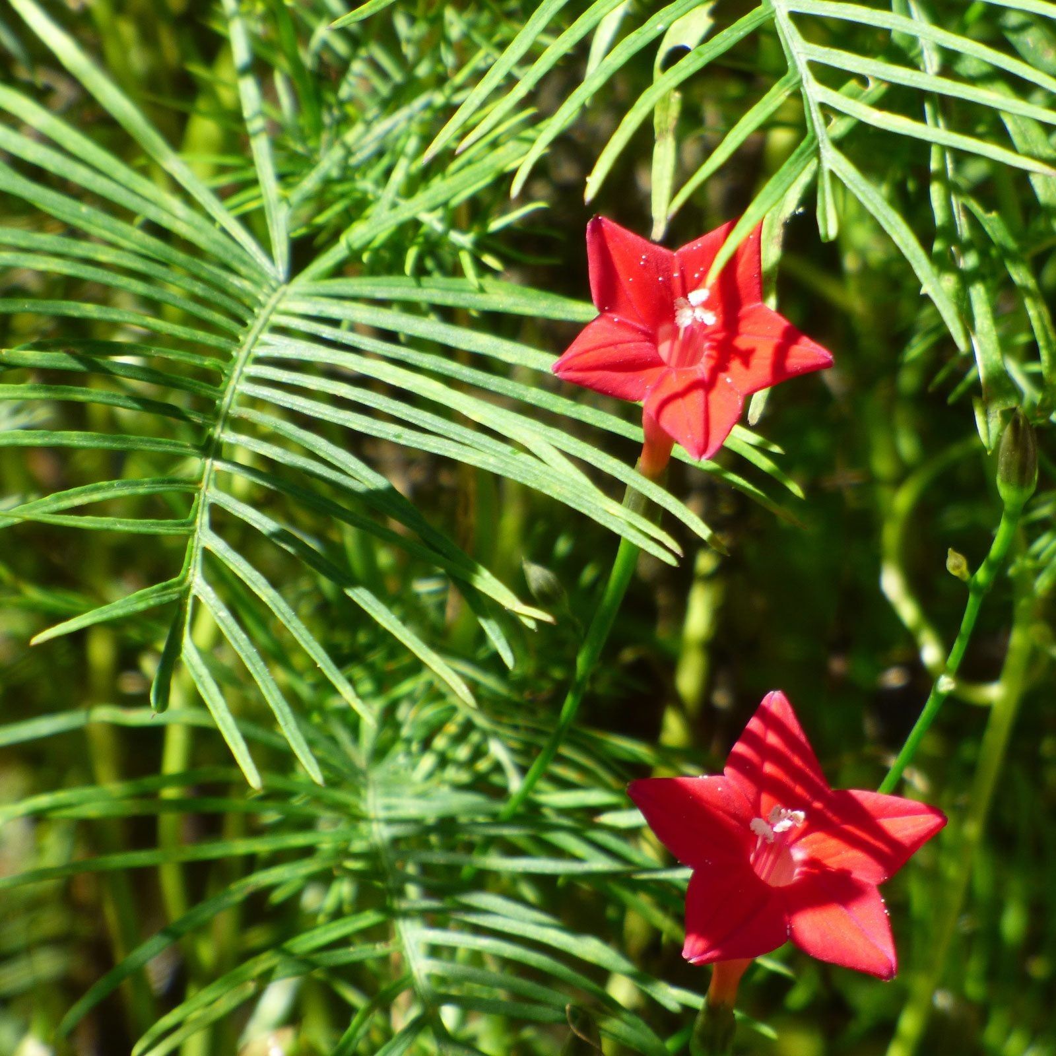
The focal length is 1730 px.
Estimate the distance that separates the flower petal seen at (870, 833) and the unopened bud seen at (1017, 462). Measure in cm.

2.7 cm

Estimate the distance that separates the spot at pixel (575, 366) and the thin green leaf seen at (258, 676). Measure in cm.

2.9 cm

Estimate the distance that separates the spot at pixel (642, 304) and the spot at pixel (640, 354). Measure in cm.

0.6 cm

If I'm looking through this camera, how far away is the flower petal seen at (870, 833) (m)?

0.116 m

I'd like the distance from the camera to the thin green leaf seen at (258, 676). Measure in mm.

112 mm

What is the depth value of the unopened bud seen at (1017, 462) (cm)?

11.6 cm

